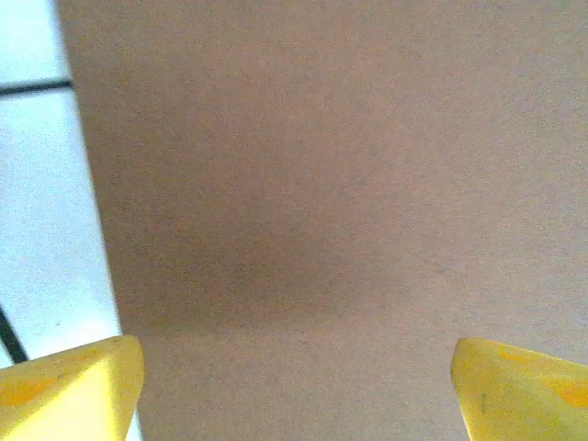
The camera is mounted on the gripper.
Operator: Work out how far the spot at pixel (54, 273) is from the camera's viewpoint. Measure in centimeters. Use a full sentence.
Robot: The depth at the spot at pixel (54, 273) is 12.0 centimeters.
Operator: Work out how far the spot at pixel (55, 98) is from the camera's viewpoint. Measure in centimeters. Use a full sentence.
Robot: The depth at the spot at pixel (55, 98) is 12.7 centimeters.
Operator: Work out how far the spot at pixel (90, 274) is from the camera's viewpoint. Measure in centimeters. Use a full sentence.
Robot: The depth at the spot at pixel (90, 274) is 12.7 centimeters.
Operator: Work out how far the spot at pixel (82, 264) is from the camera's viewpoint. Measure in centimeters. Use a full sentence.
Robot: The depth at the spot at pixel (82, 264) is 12.5 centimeters.
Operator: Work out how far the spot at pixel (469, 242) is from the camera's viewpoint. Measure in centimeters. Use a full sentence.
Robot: The depth at the spot at pixel (469, 242) is 13.0 centimeters.
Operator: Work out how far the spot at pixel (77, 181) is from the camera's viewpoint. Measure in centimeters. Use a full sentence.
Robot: The depth at the spot at pixel (77, 181) is 12.8 centimeters.
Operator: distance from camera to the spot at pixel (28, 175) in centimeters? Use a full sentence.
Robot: The depth of the spot at pixel (28, 175) is 12.0 centimeters.
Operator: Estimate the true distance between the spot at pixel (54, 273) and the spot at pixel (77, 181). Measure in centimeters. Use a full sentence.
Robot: The spot at pixel (54, 273) and the spot at pixel (77, 181) are 3.3 centimeters apart.
